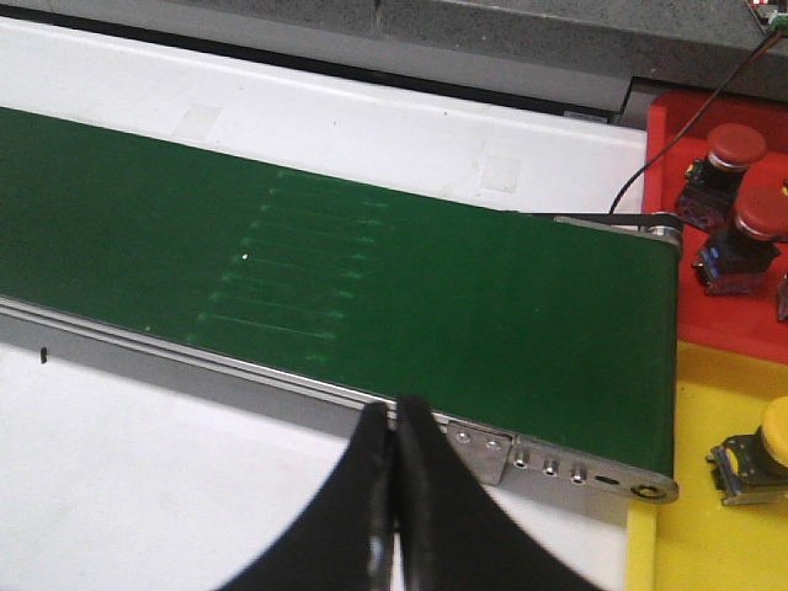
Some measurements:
> Straight-line from the fingertips, is the red plastic tray located at column 734, row 323 at most 83 centimetres away? (yes/no)
yes
> If the goal is clearance from the red cap located at column 736, row 144, is the correct sideways move for the gripper right or left?
left
> Which way, up or down in the image, would the red cap located at column 736, row 144 have to slide to end up at the yellow tray located at column 696, row 544?
down
> Please indicate whether the gripper jaws are to the right or left of the yellow tray located at column 696, row 544 in the image.
left
> do the fingertips undershoot the red cap located at column 736, row 144 when the gripper goes 70 centimetres forward? (yes/no)
no
> Would moving the gripper ahead by 39 centimetres carry its fingertips past the yellow tray located at column 696, row 544? (yes/no)
yes
